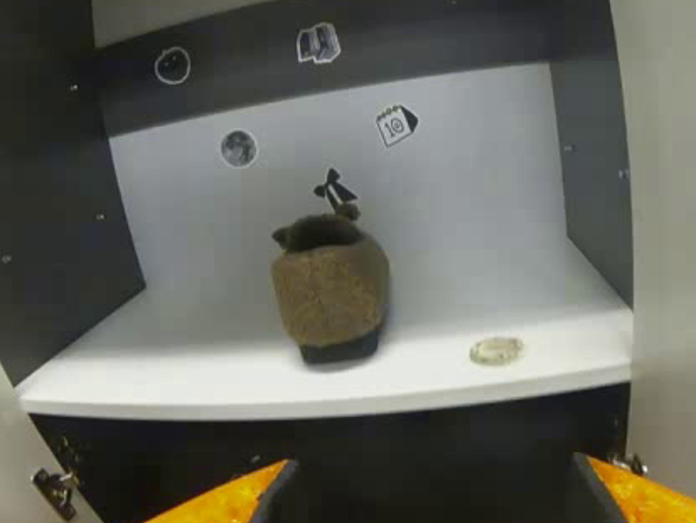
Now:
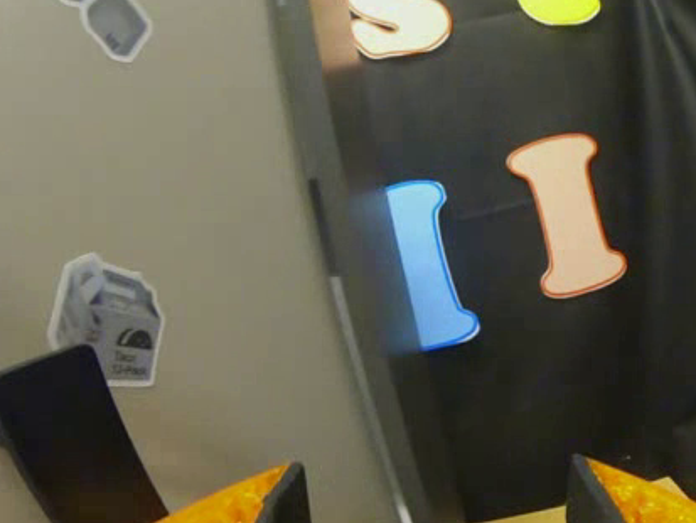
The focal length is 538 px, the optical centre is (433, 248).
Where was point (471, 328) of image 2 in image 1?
hidden
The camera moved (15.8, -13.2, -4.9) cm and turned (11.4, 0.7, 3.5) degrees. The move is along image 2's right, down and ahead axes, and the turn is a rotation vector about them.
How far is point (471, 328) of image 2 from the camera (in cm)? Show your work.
Same point in image 1: hidden, so can't triangulate
Depth by eye ≈ 82.2 cm
